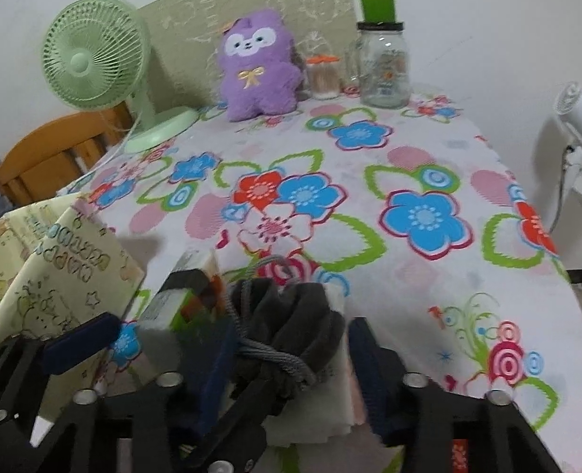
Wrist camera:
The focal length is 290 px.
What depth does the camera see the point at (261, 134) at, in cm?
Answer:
40.4 cm
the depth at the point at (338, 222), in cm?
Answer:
24.3 cm
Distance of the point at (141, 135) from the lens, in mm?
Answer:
490 mm
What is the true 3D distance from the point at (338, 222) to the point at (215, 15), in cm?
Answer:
51.5 cm
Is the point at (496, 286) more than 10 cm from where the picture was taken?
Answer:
Yes
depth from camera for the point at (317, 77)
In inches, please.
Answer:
17.8 in
